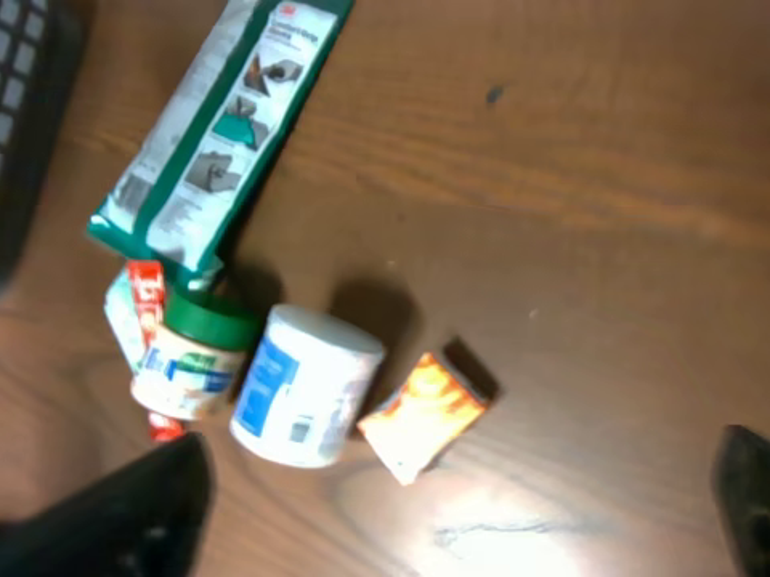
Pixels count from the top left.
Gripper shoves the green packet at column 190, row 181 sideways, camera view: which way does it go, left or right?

left

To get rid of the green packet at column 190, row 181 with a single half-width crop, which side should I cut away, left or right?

left

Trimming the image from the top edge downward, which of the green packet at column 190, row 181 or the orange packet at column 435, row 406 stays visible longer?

the orange packet

